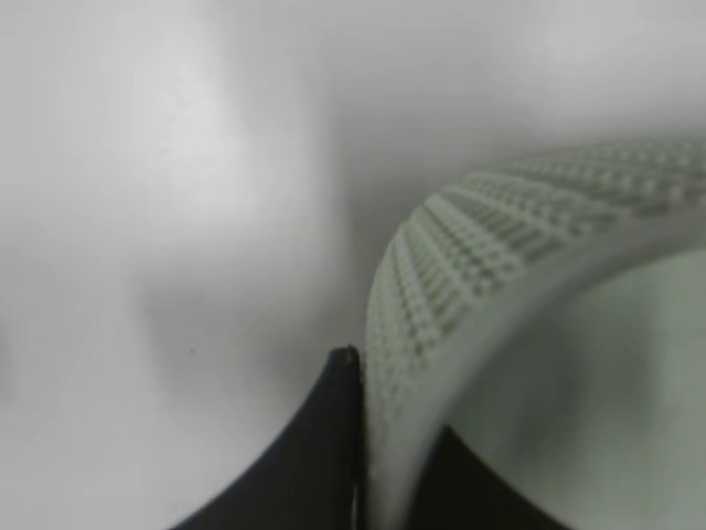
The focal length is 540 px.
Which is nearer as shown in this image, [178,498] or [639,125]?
[639,125]

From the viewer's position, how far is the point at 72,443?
0.567 ft

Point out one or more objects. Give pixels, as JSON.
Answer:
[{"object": "perforated wall", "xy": [441, 287]}]

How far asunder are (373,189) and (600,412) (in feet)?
0.318

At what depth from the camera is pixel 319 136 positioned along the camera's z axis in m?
0.154

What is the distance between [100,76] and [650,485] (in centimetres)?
20.3

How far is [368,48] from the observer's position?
0.148 meters

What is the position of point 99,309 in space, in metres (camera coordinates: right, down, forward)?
(-0.075, 0.019, 0.162)

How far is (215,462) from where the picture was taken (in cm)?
17.9

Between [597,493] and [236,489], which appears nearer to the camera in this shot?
[236,489]

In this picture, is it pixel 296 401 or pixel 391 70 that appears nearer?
pixel 391 70

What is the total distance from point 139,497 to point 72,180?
0.105 metres

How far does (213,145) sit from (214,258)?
0.109 ft

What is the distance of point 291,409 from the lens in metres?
0.176

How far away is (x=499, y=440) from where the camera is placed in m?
0.165

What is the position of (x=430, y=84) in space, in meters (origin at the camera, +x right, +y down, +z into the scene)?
(0.022, -0.046, 0.153)

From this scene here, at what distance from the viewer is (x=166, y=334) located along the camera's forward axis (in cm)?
16.6

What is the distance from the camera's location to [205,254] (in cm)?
16.0
